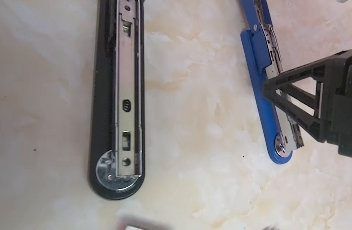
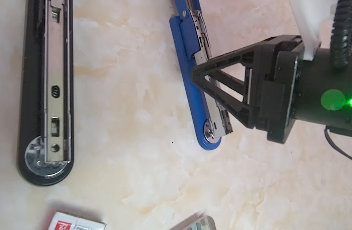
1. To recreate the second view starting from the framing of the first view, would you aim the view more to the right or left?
Right.
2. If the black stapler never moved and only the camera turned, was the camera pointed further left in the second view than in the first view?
No.
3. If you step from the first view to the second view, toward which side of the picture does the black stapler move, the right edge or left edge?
Left edge.
